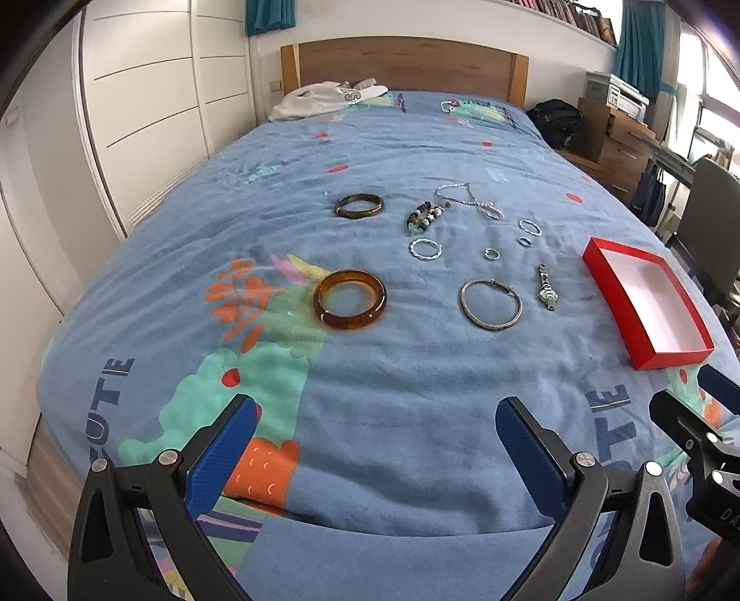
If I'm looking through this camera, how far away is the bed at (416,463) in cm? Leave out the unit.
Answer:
18.8
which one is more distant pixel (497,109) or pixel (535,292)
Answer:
pixel (497,109)
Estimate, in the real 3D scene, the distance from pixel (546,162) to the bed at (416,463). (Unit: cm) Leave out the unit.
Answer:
95.2
